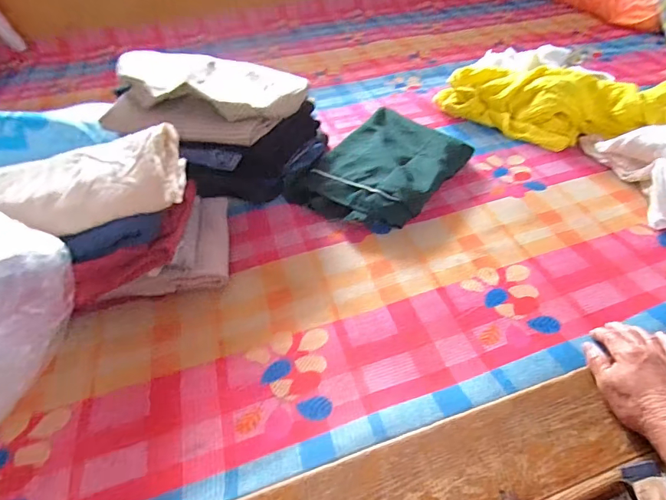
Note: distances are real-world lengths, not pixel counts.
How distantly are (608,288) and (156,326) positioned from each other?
0.66 m

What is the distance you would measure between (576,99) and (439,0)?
1337mm

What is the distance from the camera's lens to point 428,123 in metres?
1.01

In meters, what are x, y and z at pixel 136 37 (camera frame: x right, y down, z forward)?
(-0.713, -0.781, 1.643)

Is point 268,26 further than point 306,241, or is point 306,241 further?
point 268,26

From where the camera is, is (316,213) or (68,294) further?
(316,213)

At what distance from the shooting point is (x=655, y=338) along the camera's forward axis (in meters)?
0.49

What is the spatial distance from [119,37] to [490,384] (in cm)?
174.3

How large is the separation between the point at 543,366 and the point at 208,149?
654 mm

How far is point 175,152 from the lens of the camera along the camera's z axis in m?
0.68

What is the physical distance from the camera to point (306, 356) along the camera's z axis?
575 millimetres

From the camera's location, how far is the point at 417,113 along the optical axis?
108.0cm

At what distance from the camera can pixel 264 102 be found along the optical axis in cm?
79.0

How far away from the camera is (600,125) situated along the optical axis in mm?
891

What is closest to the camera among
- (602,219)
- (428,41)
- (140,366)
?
(140,366)

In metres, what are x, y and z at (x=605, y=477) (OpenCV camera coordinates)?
(0.264, 0.221, 0.394)

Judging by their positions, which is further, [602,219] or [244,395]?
[602,219]

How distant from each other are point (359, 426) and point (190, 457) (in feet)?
0.64

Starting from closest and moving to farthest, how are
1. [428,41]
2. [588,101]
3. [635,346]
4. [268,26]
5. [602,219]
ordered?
[635,346] → [602,219] → [588,101] → [428,41] → [268,26]

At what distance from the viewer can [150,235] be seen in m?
0.64

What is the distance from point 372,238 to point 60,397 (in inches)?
19.12

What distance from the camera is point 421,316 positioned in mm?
602

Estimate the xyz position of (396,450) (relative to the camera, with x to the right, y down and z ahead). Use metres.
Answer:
(0.067, 0.209, 0.443)
